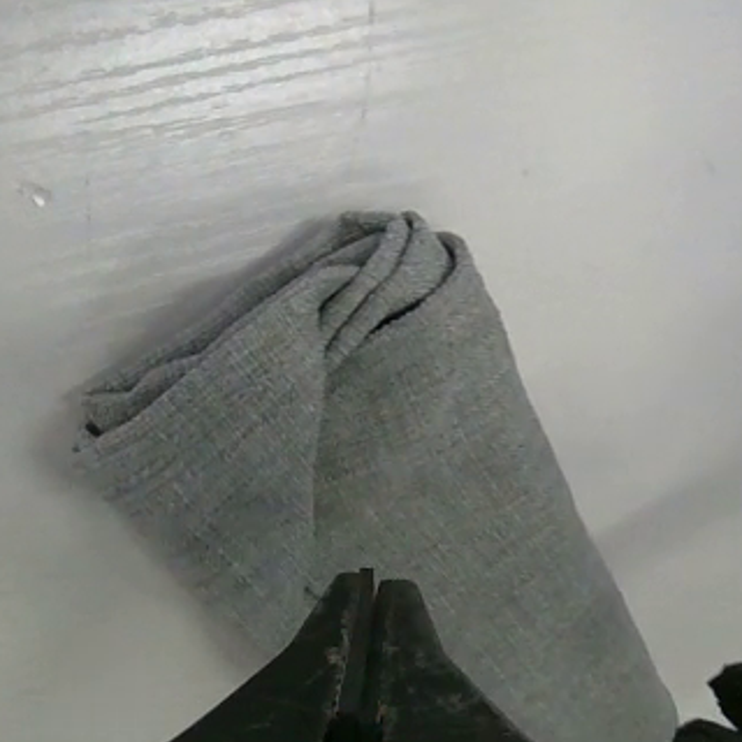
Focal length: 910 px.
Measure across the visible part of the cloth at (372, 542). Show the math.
Physical size ≈ 8.6 cm
Opposite edges: (219, 612), (555, 461)
Size in pixels = √((555 − 219)² + (612 − 461)²) = 368 px
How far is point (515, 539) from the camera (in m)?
0.22
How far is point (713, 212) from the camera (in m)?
0.25
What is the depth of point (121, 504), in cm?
17.2
